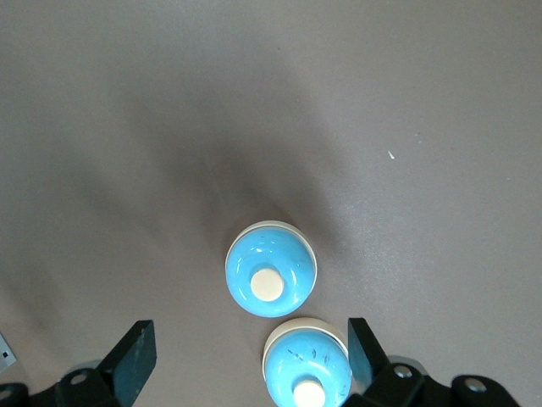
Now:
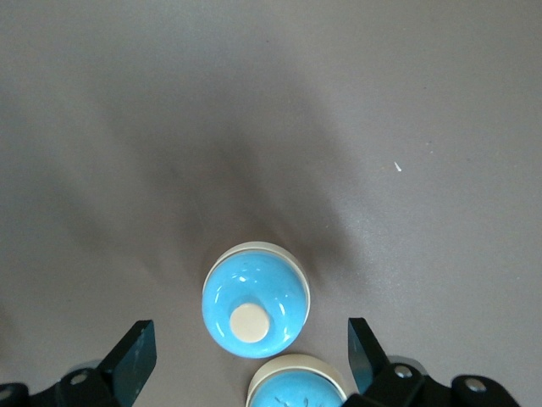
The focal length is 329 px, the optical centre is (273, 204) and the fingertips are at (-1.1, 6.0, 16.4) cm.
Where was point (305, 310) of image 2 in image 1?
[313, 277]
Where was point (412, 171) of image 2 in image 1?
[404, 159]
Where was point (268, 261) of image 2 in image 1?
[282, 235]
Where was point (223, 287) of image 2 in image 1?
[243, 258]
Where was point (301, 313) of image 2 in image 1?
[310, 279]
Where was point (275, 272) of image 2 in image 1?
[287, 245]
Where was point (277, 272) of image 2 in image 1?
[289, 245]
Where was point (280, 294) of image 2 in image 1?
[292, 262]
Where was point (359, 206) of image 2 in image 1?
[358, 189]
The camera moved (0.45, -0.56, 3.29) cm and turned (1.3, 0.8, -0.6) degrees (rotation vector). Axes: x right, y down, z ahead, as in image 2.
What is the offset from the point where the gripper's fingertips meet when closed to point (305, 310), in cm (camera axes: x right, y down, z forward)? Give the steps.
Same point in image 1: (313, 277)
Lens distortion: small
Corrected for the turn = (313, 277) rotated by (-1.3, -0.8, 0.6) degrees = (308, 285)
Parallax in y = 285 - 310 = -25 px
Pixels from centre = 285 - 204 = 81 px
Depth = (focal length * move down - pixels from centre * move ahead) / parallax = (329 * (-0.56) - 81 * 3.29) / (-25) = (-184.24 - 266.49) / (-25) = -450.73 / (-25) = 18.0 cm
Right of the camera = (x - centre x) * depth / focal length = (305 - 273) * 18.0 / 329 = 1.8 cm
Down from the camera = (y - centre y) * depth / focal length = (310 - 204) * 18.0 / 329 = 5.8 cm
From the fingertips = (right, down, depth) - fingertips = (1.8, 5.8, 18.0) - (-1.1, 6.0, 16.4) = (2.9, -0.2, 1.6) cm
Would the fingertips close on that exact spot? no
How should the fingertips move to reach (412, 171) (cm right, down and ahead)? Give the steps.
Same point in image 1: (404, 159)
Lens distortion: small, but the shift is too small to rely on once the turn is undone
Depth ≈ 18.9 cm
Right of the camera = (x - centre x) * depth / focal length = (412 - 273) * 18.9 / 329 = 8.0 cm
Down from the camera = (y - centre y) * depth / focal length = (171 - 204) * 18.9 / 329 = -1.9 cm
From the fingertips = (right, down, depth) - fingertips = (8.0, -1.9, 18.9) - (-1.1, 6.0, 16.4) = (9.1, -7.9, 2.5) cm
Would the fingertips close on that exact spot? no
